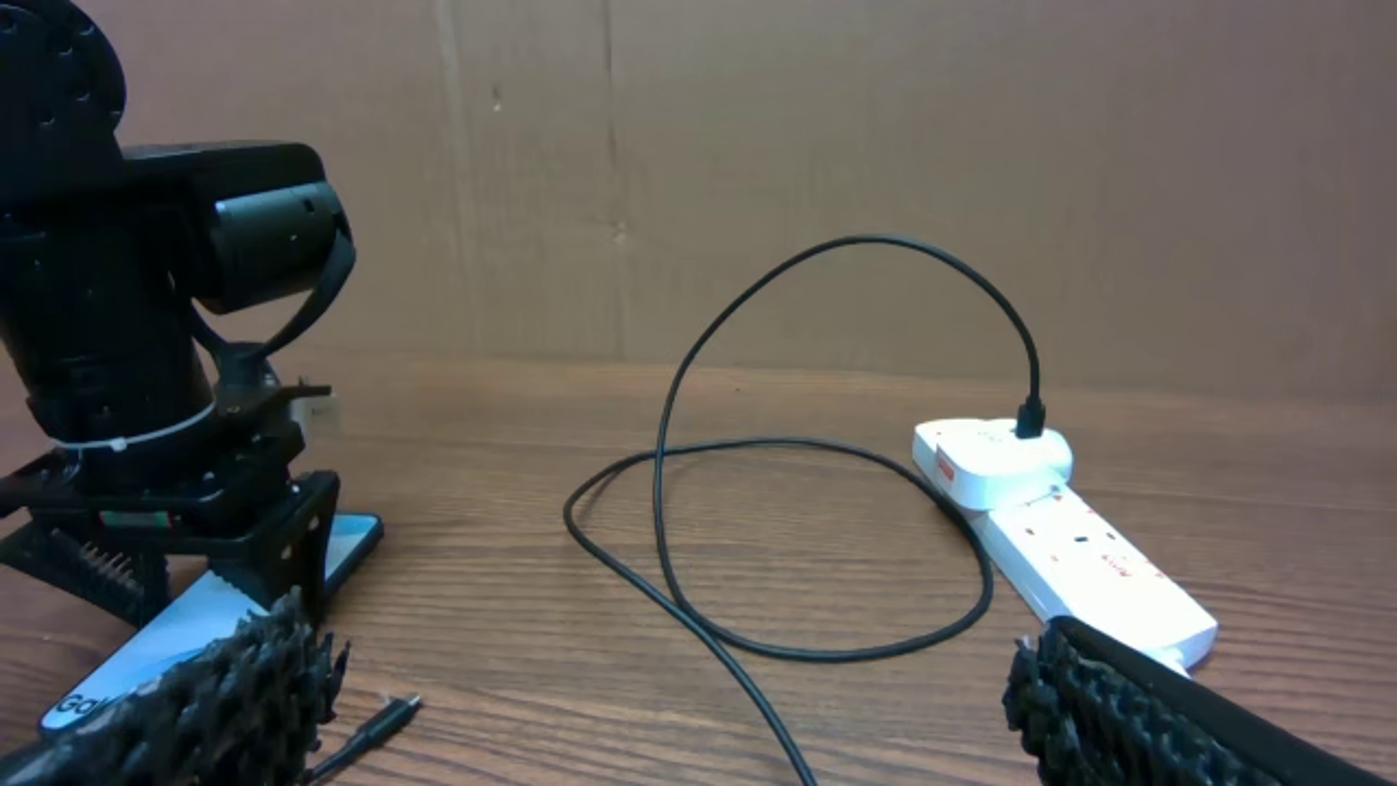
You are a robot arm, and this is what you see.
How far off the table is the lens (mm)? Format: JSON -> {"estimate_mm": 255}
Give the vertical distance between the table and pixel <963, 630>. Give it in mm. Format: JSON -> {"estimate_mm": 0}
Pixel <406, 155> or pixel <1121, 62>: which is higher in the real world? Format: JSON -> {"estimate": "pixel <1121, 62>"}
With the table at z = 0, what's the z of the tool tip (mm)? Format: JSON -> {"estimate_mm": 182}
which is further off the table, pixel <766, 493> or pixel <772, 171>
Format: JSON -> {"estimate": "pixel <772, 171>"}
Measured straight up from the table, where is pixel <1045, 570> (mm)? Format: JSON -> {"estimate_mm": 24}
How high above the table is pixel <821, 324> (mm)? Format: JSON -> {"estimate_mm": 39}
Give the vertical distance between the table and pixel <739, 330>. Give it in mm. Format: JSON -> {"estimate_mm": 32}
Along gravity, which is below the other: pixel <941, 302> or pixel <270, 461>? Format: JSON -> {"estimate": "pixel <941, 302>"}
